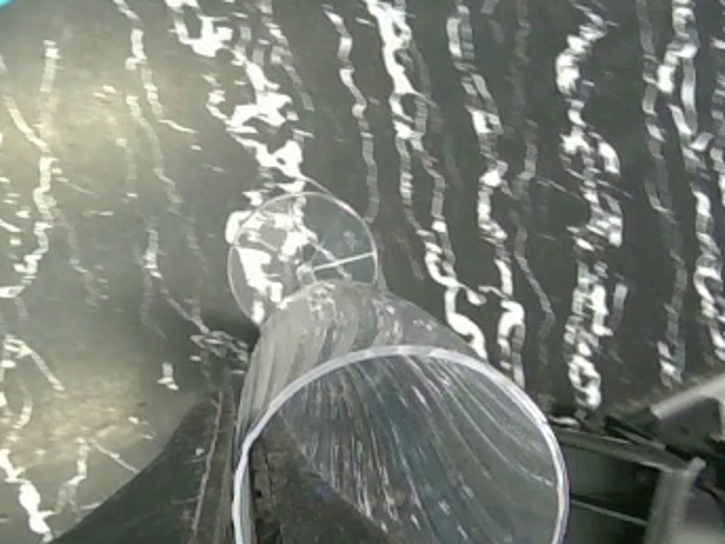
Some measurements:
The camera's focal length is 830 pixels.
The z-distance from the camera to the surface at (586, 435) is 0.316 m.
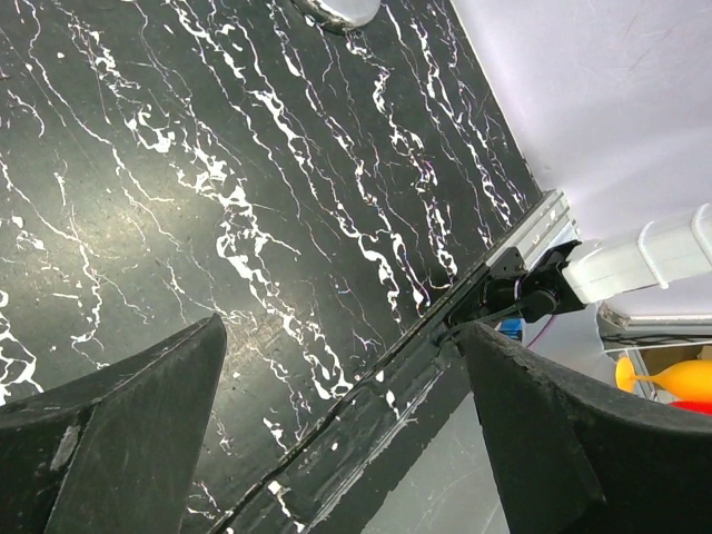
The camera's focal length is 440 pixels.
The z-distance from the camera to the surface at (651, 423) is 0.063 m.
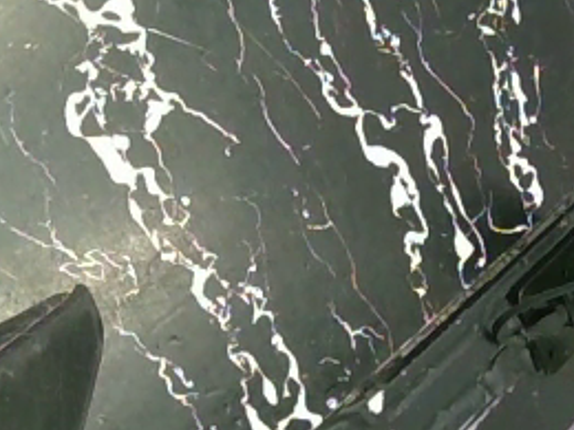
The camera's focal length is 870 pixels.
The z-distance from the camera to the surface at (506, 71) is 0.571 m.
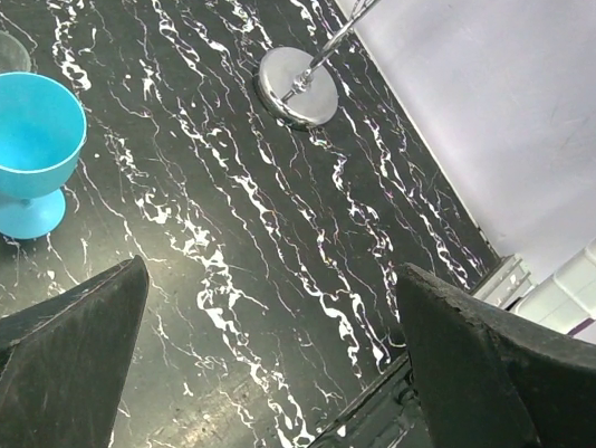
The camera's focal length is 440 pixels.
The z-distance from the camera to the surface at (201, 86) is 0.605 m.
